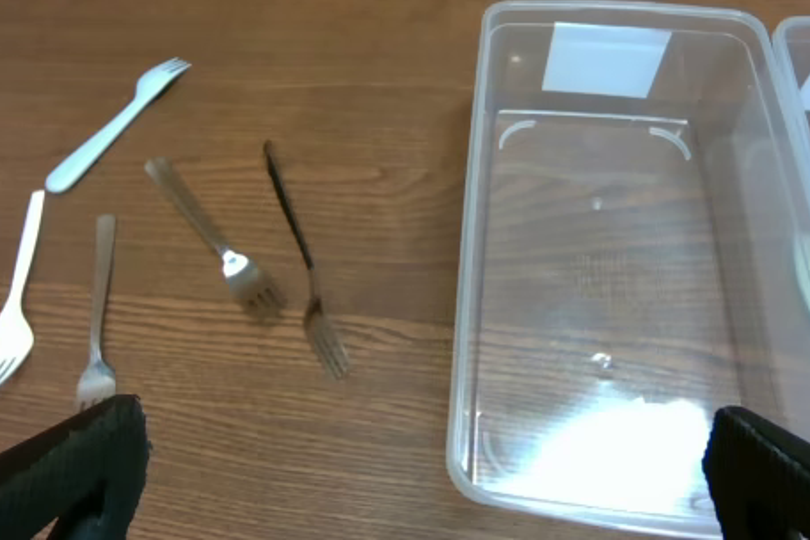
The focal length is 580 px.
From the camera's view, which side of the thin metal fork at [318, 329] should you push, right or left, to slide it away from the pale plastic fork at [11, 341]?
left
In the camera view, does sliding the pale plastic fork at [11, 341] away from the thin metal fork at [318, 329] mean moving it left or right?
left
